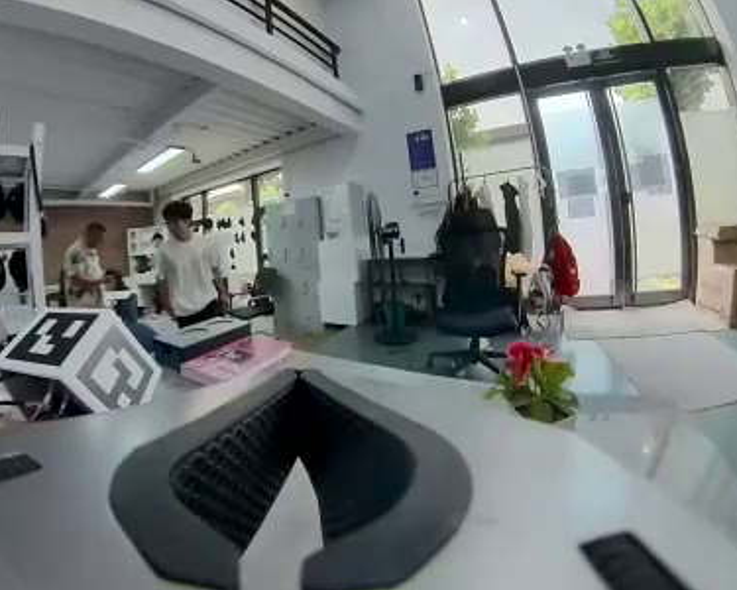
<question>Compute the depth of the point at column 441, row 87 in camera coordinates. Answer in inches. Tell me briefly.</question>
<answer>The distance between the lens and the point at column 441, row 87 is 118.6 in.</answer>
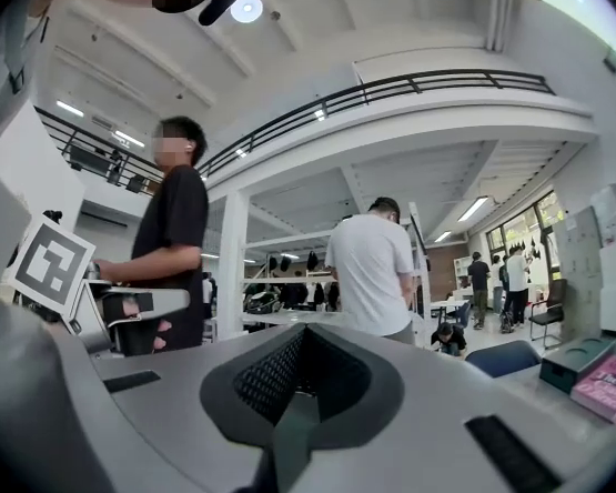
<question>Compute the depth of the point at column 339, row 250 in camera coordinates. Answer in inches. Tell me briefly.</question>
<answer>The distance between the lens and the point at column 339, row 250 is 35.4 in.</answer>
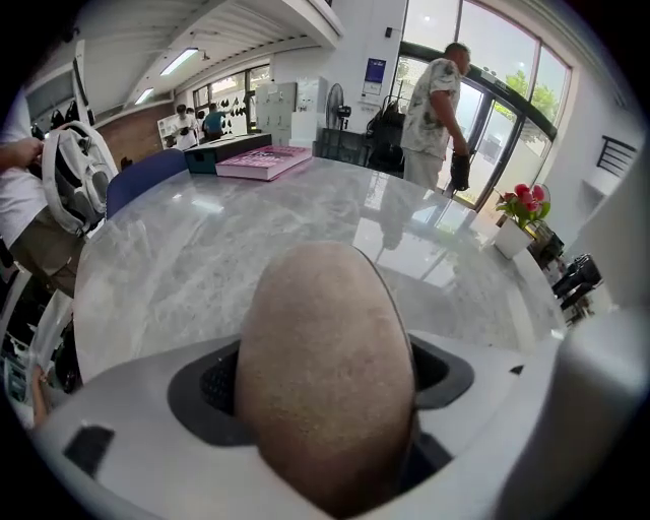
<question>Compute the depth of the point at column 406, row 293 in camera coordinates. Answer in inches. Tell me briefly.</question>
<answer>The distance between the lens and the point at column 406, row 293 is 5.5 in.</answer>
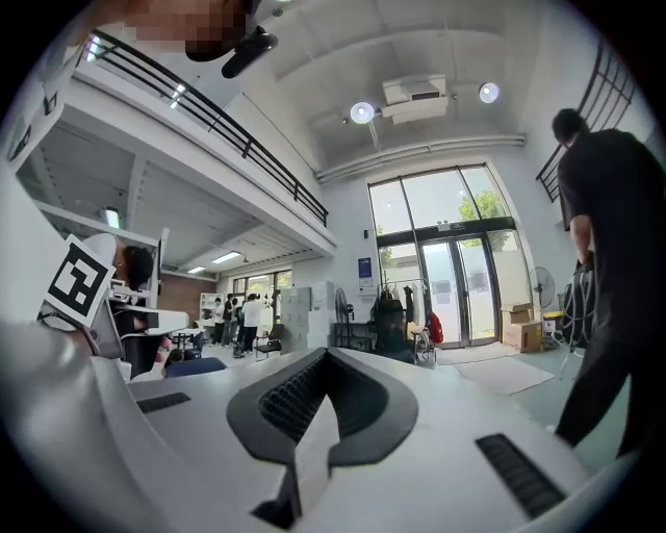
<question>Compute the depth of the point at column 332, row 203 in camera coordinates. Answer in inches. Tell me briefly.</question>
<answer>The distance between the lens and the point at column 332, row 203 is 167.1 in.</answer>
